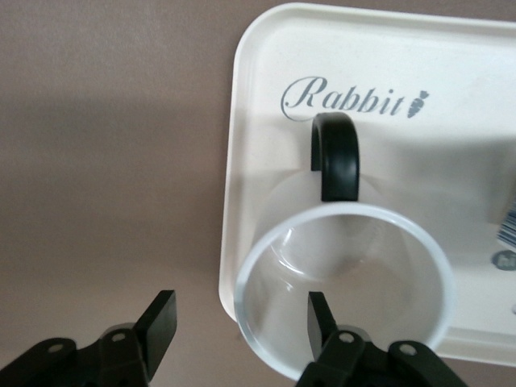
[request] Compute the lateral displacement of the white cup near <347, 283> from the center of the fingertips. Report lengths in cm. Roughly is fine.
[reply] 7 centimetres to the right.
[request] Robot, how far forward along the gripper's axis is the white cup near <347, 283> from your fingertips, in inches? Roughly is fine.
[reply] 2 inches from the fingertips.
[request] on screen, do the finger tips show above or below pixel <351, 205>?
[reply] In the 2D image, the finger tips are below pixel <351, 205>.
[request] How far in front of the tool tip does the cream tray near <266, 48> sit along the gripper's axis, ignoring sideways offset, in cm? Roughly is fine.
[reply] Something like 3 centimetres.
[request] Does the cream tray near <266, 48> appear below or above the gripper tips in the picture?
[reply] In the picture, the cream tray near <266, 48> is above the gripper tips.
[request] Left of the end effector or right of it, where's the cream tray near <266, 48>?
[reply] My answer: right.
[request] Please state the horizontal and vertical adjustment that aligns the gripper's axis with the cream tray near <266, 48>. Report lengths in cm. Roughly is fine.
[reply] Move 1 centimetre to the right and 15 centimetres up.
